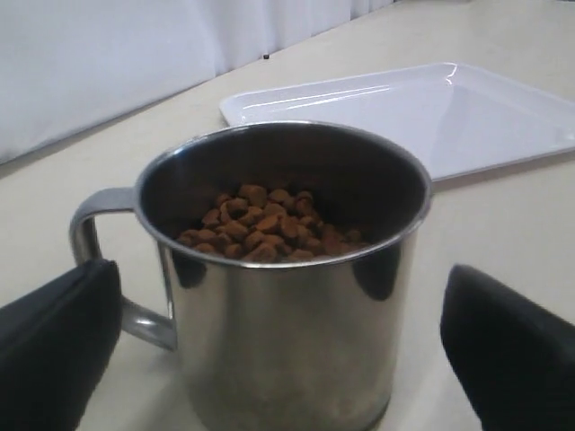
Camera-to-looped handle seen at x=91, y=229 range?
roughly 14.1 cm
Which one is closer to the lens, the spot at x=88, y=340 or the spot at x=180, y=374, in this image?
the spot at x=88, y=340
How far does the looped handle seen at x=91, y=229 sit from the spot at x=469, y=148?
roughly 25.2 cm
